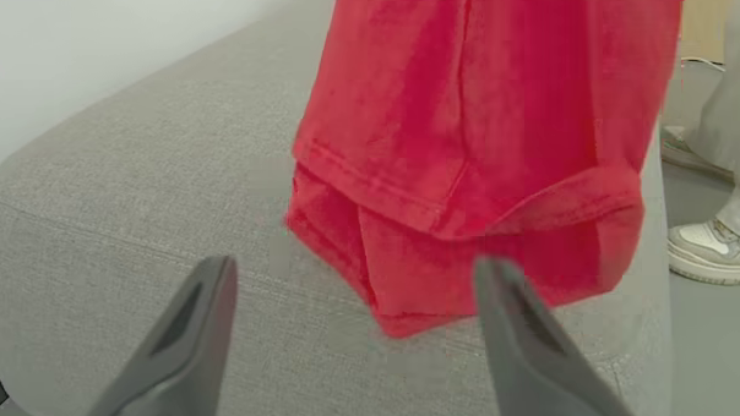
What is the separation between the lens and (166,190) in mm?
419

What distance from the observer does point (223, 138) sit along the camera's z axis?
0.461 m

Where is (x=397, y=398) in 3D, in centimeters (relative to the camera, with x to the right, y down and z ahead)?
(1.7, 11.1, 35.1)

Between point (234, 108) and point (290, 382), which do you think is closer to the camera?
point (290, 382)

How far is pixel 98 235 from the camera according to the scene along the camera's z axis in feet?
1.340

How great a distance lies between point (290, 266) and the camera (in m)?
0.375

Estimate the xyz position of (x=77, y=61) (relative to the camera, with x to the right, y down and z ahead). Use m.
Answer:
(-0.310, -0.156, 0.628)

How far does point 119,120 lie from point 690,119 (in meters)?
1.048

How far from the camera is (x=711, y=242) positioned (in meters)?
0.863

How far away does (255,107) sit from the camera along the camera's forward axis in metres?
0.501

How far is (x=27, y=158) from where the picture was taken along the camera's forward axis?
1.519 feet

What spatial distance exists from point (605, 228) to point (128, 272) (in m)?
0.305

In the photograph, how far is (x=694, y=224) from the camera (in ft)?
2.927

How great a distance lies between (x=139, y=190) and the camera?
0.422 meters

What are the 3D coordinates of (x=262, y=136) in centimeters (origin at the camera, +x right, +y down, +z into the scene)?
(-8.2, -5.6, 46.4)

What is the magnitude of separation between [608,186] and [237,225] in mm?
247

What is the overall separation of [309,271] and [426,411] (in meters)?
0.108

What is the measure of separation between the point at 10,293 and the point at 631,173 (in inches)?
16.89

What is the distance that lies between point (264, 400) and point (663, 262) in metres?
0.298
